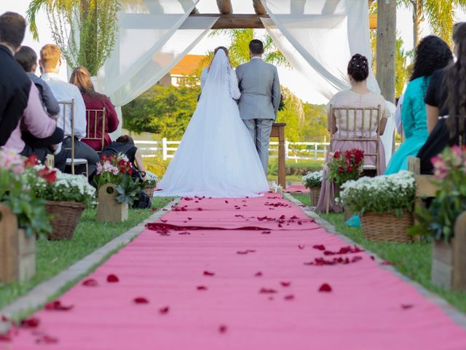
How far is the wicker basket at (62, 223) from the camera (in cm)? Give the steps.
Opposite edges: (45, 207), (84, 207)
True size: about 26.3 cm
Size in pixels = 84 - 45 = 39 px
Focal length: about 790 px
Depth = focal length * true size / size in pixels = 790 * 26.3 / 39 = 532.7 cm
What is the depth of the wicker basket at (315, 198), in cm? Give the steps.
Opposite edges: (315, 187), (315, 206)
True size: about 20.9 cm
Size in pixels = 206 - 187 = 19 px
Depth = focal length * true size / size in pixels = 790 * 20.9 / 19 = 869.0 cm
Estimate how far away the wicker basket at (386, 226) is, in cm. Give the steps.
Opposite edges: (361, 222), (412, 222)
True size: about 34.1 cm
Size in pixels = 412 - 361 = 51 px
Depth = focal length * true size / size in pixels = 790 * 34.1 / 51 = 528.2 cm
